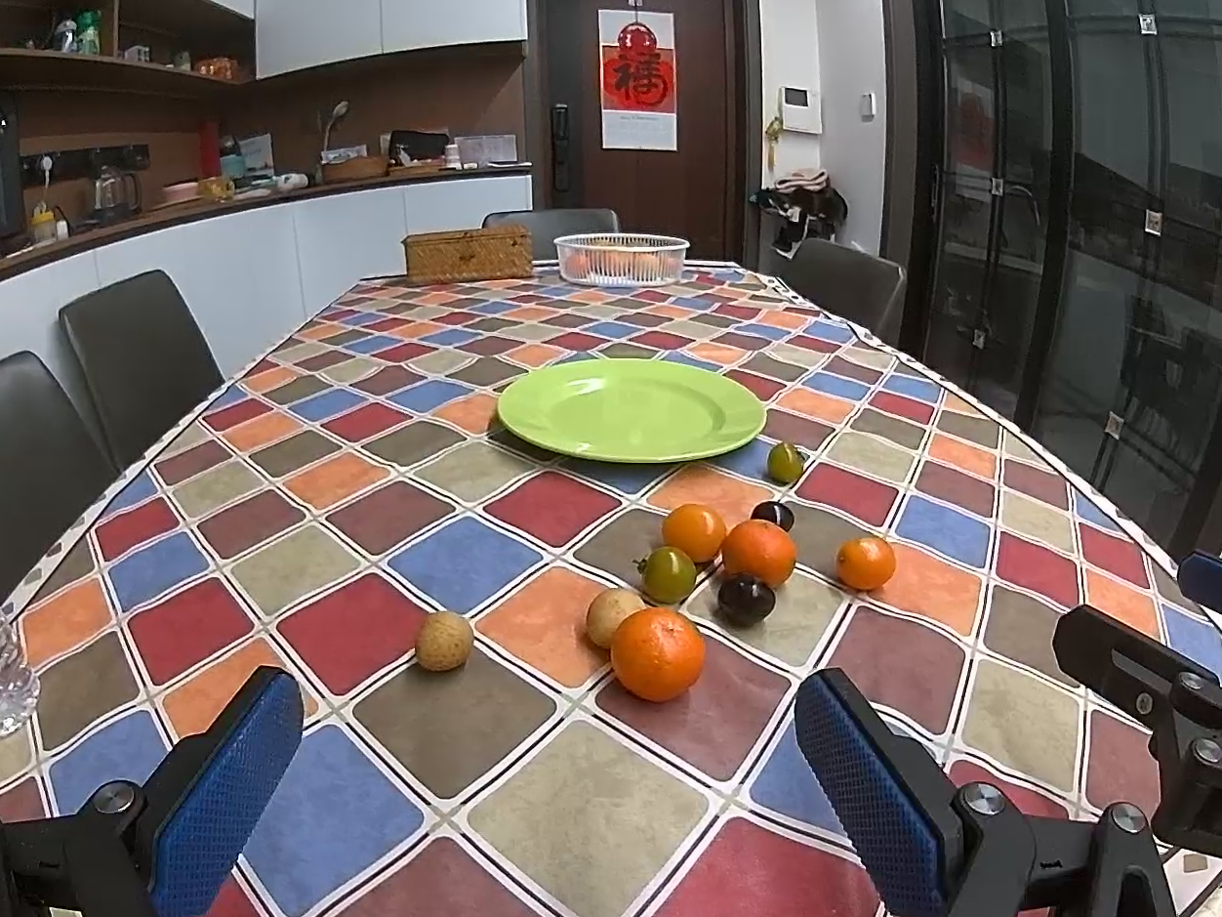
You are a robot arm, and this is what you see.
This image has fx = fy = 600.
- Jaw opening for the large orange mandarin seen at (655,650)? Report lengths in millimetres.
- Around 38mm, I'd say.
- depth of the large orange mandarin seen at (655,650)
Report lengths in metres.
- The depth is 0.232m.
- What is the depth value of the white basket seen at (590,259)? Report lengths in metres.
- It's about 1.002m away.
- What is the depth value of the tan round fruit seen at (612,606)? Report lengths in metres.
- Approximately 0.266m.
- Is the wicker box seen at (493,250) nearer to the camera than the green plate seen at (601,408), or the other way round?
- That would be the green plate.
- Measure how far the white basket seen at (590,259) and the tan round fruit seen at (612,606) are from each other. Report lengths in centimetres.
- Approximately 87.7cm.
